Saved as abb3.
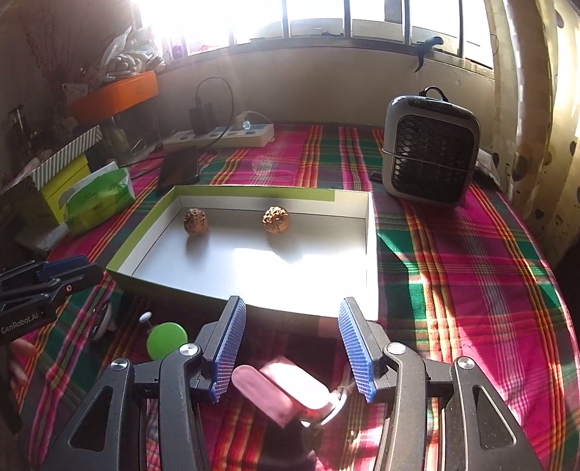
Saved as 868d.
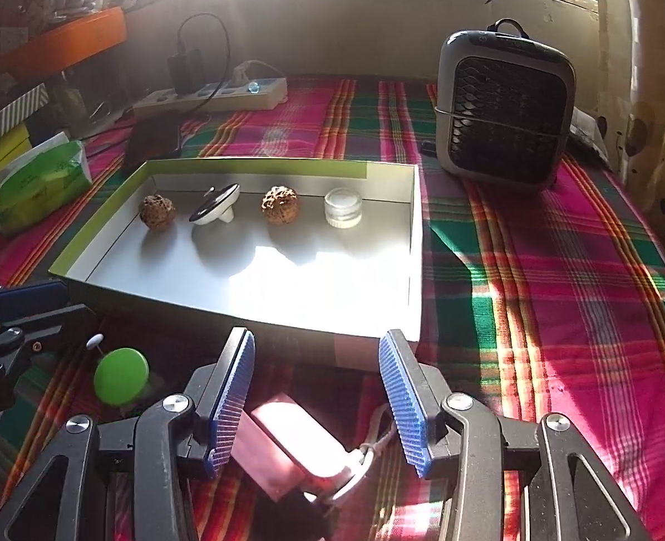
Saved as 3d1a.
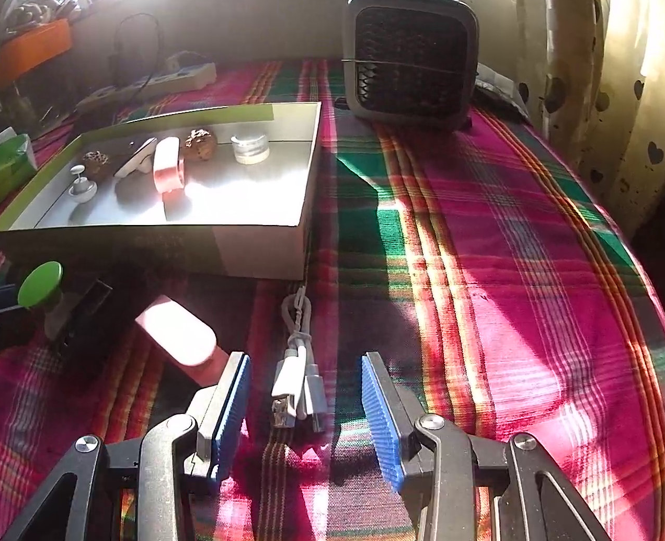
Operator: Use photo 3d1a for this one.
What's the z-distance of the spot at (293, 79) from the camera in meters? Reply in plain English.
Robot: Roughly 0.389 meters.
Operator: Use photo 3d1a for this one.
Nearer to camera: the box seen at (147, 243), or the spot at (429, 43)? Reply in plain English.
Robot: The box seen at (147, 243) is closer.
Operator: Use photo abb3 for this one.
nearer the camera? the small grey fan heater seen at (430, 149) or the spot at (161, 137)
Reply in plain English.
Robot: It looks like the small grey fan heater seen at (430, 149) is nearer.
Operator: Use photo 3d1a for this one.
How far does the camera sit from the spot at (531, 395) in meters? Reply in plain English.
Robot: 0.117 meters.
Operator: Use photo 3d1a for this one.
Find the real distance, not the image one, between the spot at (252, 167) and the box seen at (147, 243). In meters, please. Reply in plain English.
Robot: It comes to 0.108 meters.
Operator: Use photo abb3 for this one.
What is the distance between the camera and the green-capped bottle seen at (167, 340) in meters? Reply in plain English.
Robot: I'd estimate 0.144 meters.
